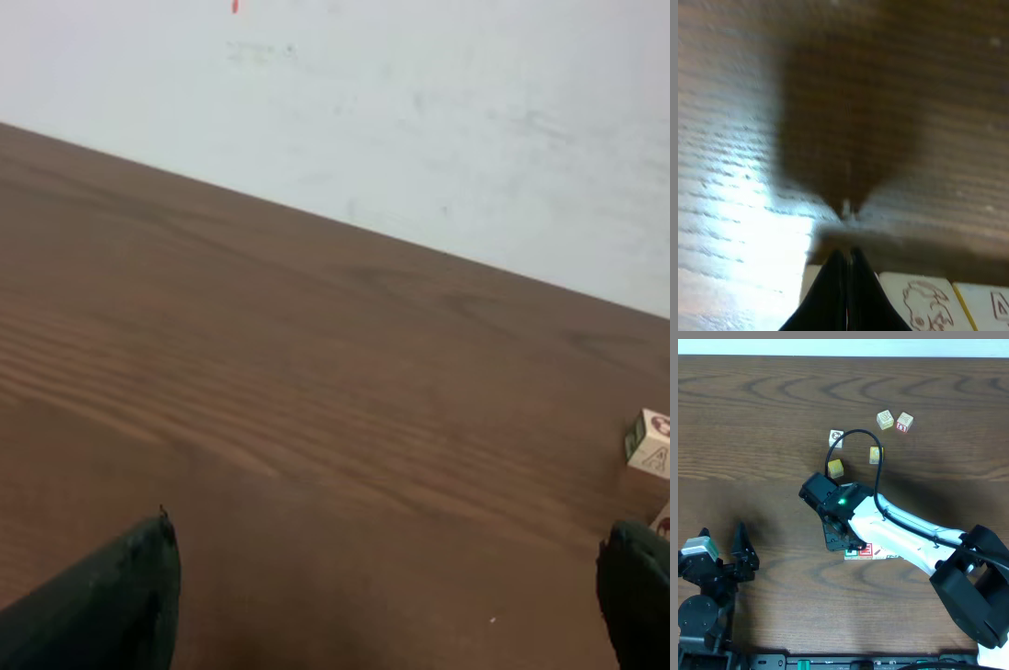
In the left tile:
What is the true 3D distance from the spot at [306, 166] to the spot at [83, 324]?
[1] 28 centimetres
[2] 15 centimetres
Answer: [1]
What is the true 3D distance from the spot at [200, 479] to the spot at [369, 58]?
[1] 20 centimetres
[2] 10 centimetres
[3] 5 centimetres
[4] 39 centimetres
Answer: [4]
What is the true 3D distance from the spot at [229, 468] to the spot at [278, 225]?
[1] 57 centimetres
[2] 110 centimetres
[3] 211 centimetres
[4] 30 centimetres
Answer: [4]
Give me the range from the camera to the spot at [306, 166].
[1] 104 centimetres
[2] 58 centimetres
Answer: [2]
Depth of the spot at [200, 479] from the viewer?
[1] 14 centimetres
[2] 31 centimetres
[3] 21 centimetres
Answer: [2]
